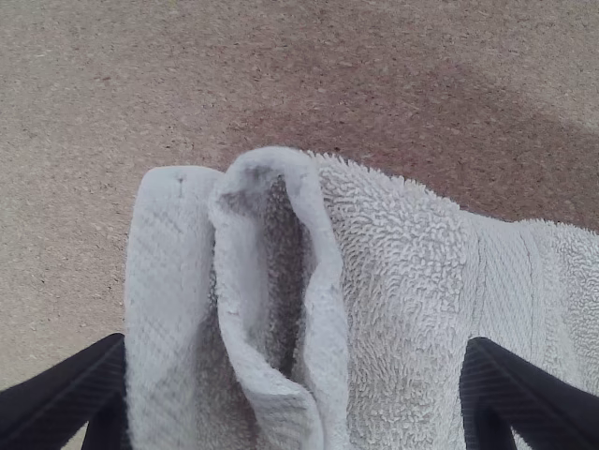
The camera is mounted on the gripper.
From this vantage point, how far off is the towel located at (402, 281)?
149 mm
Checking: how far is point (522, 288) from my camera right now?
157 mm
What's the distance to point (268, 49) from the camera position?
153 mm
